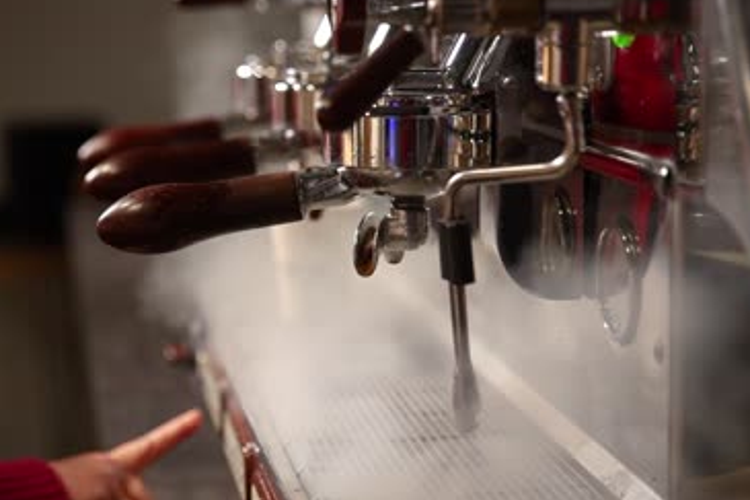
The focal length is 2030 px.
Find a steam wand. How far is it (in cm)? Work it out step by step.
Location: (465, 250)
Opposite edges: (457, 426), (568, 93)
Span in the image = sqrt((568 - 457)^2 + (426 - 93)^2) = 351 px
Real span: about 21.0 cm
Distance from the camera = focal length * real span / span in the image = 2030 * 21.0 / 351 = 121.5 cm
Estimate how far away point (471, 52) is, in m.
1.252
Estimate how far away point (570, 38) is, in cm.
110.0
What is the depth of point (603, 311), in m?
1.274
